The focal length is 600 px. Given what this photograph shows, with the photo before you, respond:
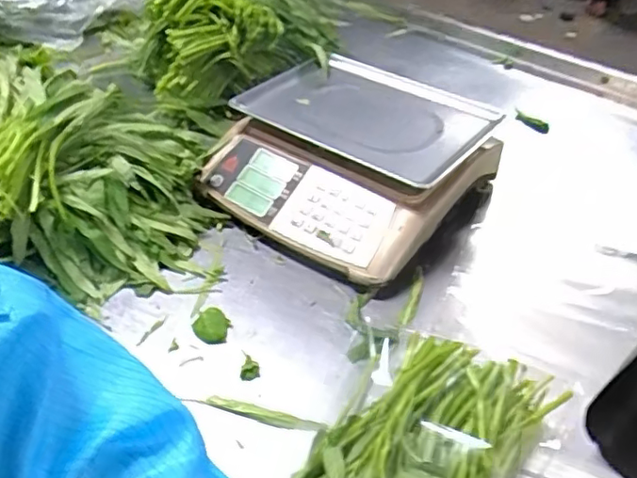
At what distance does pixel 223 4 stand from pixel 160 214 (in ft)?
1.38

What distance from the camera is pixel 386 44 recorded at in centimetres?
129.7

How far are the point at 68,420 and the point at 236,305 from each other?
0.42 meters

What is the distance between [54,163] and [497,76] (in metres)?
0.96

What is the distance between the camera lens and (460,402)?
0.58 meters

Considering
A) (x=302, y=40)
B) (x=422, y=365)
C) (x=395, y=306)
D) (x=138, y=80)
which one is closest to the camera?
(x=422, y=365)

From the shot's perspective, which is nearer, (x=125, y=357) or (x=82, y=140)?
(x=125, y=357)

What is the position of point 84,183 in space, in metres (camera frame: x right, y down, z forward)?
(-0.297, -0.071, 0.765)

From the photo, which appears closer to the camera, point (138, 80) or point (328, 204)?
point (328, 204)

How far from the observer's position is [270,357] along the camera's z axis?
66.4 centimetres

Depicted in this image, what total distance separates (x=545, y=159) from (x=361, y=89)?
395 millimetres

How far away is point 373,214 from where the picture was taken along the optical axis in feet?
2.52

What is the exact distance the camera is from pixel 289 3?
110.4 cm

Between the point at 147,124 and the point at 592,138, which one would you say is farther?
the point at 592,138

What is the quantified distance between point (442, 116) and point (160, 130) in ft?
1.39

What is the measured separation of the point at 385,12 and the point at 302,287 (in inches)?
35.87

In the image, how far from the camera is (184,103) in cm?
104.9

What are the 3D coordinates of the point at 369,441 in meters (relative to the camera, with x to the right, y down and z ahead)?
(0.044, 0.175, 0.521)

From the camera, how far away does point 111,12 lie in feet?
4.52

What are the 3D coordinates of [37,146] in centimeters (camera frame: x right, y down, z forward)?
(-34.4, -11.4, 73.9)

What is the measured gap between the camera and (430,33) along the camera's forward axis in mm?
1360

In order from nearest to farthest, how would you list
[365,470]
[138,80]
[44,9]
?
1. [365,470]
2. [138,80]
3. [44,9]

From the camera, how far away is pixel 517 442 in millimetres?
564
